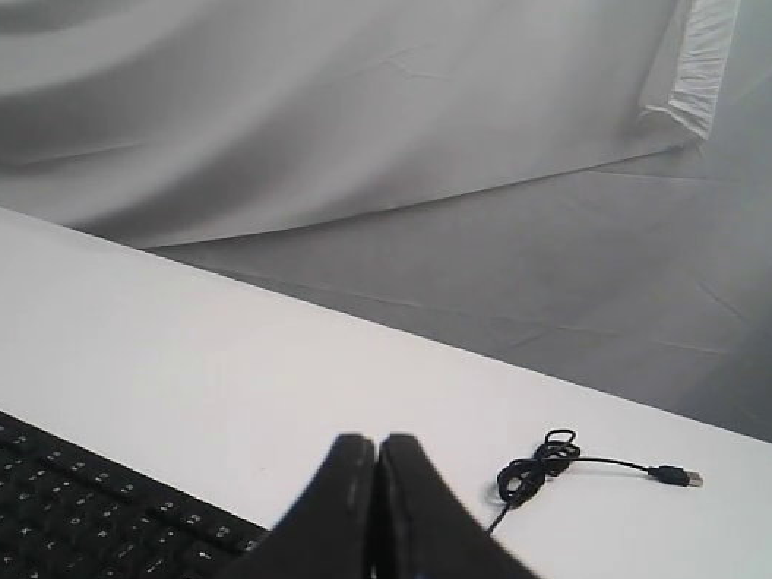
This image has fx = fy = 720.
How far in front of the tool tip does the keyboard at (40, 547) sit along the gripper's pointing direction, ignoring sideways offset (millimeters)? About 204mm.
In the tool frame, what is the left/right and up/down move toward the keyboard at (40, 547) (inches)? Move the gripper 6.4in to the left and 6.3in down.
